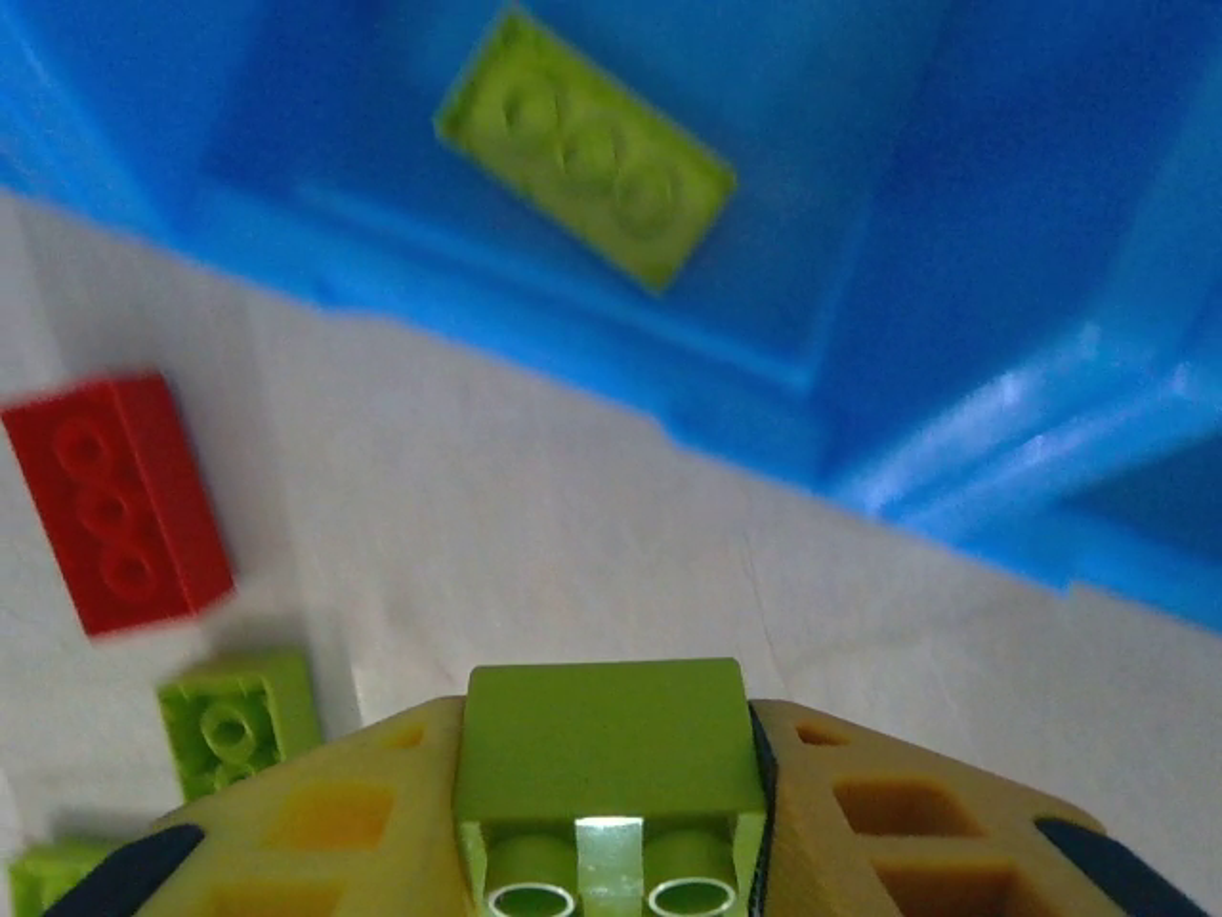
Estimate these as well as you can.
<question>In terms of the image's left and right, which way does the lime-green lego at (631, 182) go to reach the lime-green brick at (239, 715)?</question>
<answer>left</answer>
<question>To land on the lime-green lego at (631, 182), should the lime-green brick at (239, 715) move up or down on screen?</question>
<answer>up</answer>
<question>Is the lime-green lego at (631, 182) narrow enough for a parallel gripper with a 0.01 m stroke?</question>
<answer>no</answer>
